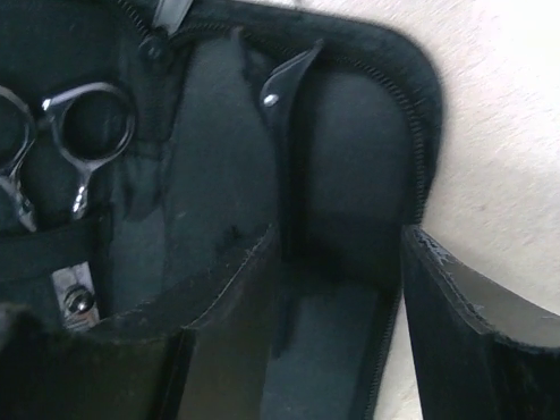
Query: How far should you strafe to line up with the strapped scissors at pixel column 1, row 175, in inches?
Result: Left: 3.8 in
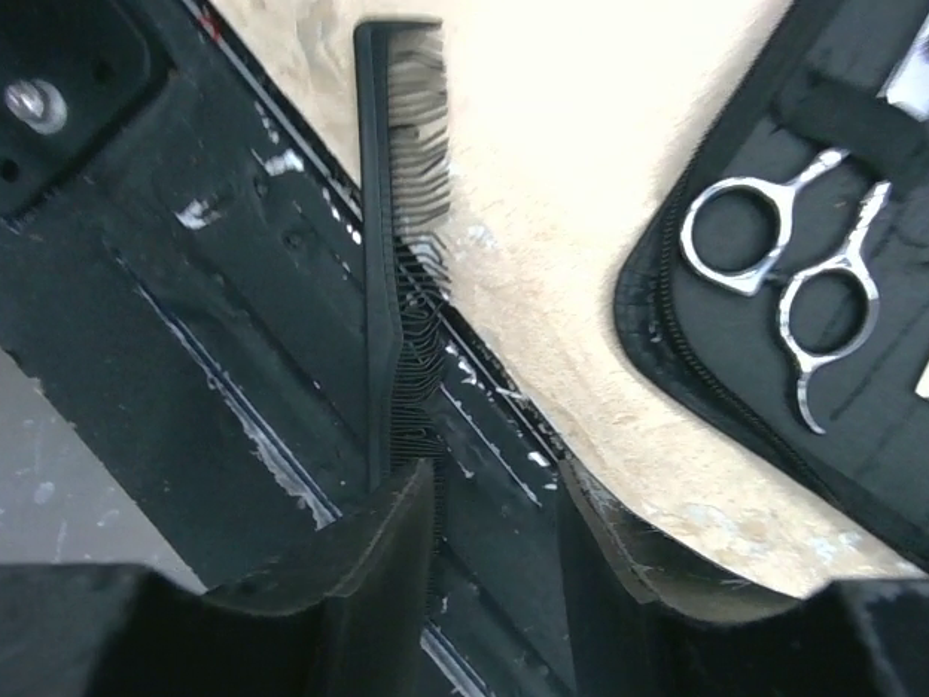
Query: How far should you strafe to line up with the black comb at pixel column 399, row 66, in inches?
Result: Left: 1.0 in
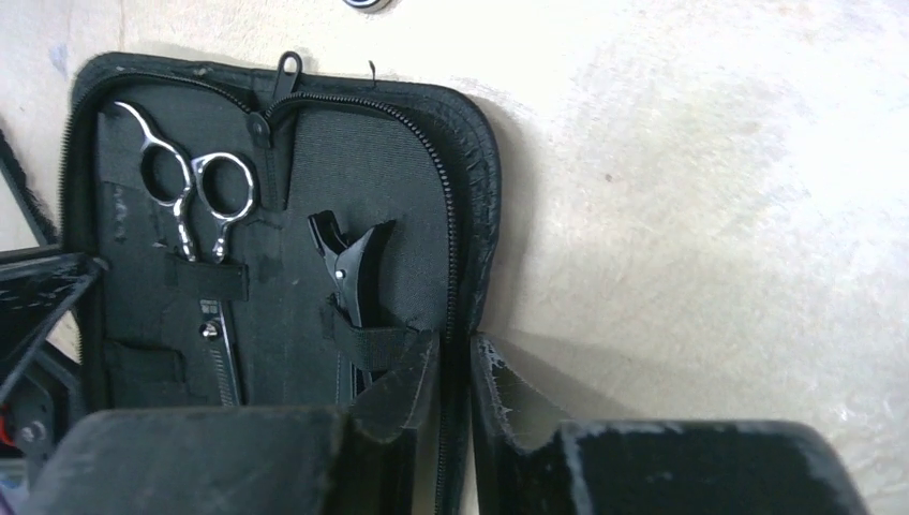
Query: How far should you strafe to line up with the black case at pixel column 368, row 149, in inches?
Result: Left: 1.2 in
